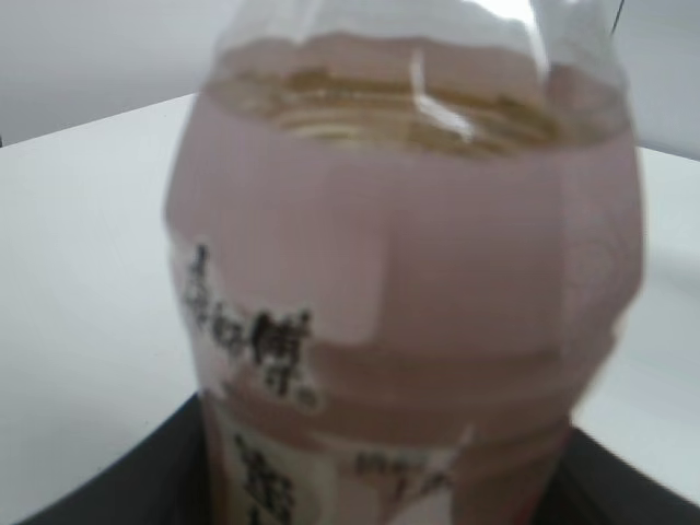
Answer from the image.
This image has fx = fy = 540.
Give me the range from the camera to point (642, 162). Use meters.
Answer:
0.545
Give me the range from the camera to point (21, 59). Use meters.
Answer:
0.533
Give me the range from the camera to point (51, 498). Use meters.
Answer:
0.200
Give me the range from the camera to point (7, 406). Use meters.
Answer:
0.233
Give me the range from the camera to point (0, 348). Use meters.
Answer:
0.261
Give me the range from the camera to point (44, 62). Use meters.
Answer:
0.552
